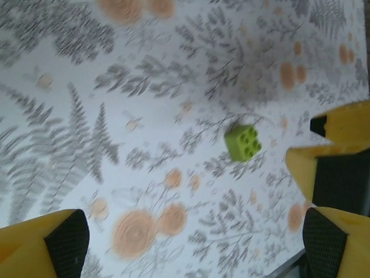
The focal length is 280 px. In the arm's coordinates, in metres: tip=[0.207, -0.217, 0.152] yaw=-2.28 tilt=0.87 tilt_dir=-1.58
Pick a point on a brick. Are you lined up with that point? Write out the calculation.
Brick: at (243, 142)
Spot straight below the gripper: (62, 179)
Gap right in the picture ≈ 0.174 m
Gap up in the picture ≈ 0.021 m
Picture right, in the arm's axes = (cos(yaw), sin(yaw)) = (cos(-2.28), sin(-2.28)) = (-0.651, -0.759)
Picture up, in the arm's axes = (-sin(yaw), cos(yaw)) = (0.759, -0.651)
Move = gap right × picture right + gap up × picture up = 0.174 × (-0.651, -0.759) + 0.021 × (0.759, -0.651) = (-0.097, -0.146) m
New position = tip + move = (0.207, -0.217) + (-0.097, -0.146) = (0.110, -0.363) m
Distance to move = √((-0.097)² + (-0.146)²) = 0.175 m
Lined up (within 0.02 m)? 0.175 ≥ 0.02, so no
